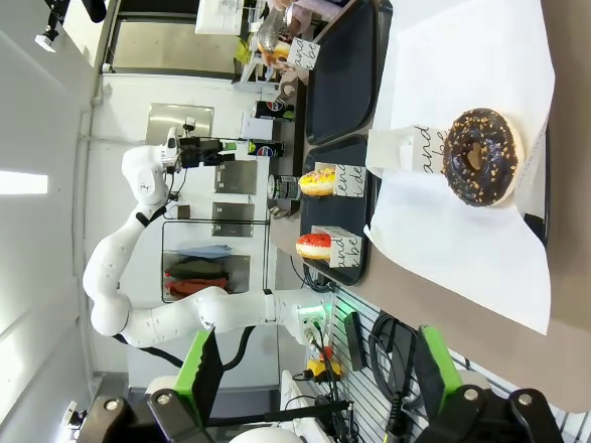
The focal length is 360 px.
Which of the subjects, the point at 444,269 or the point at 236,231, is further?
the point at 236,231

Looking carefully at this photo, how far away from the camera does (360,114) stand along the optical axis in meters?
0.608

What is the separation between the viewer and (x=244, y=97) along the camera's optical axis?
2999mm

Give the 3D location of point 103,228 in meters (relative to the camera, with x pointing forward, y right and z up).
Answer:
(2.797, -1.629, -0.047)

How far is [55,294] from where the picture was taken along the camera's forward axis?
7.066 feet

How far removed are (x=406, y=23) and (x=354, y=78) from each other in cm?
19.1

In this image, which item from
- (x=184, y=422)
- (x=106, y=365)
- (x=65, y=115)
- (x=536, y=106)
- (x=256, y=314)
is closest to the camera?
(x=184, y=422)

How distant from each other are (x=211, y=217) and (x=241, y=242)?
323mm

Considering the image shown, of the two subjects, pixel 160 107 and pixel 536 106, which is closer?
pixel 536 106

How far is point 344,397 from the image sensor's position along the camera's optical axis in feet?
3.237

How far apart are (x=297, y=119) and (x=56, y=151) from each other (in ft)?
6.777

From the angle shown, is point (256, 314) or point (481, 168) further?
point (256, 314)

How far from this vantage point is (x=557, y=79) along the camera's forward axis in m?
0.249

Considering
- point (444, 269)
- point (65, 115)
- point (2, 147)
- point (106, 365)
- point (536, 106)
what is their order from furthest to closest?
point (106, 365) → point (65, 115) → point (2, 147) → point (444, 269) → point (536, 106)

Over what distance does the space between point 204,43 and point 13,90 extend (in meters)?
1.887

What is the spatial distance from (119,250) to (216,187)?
2075mm

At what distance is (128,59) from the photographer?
9.254 ft

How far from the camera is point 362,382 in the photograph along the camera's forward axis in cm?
86.0

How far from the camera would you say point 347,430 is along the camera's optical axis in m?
0.921

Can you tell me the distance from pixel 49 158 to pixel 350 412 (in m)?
2.342

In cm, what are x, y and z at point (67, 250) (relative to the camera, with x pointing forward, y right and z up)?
(241.9, -174.9, -20.9)

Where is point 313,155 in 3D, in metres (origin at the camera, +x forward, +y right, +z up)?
(0.823, 0.041, 0.151)

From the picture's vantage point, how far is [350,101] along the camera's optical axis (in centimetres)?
64.8
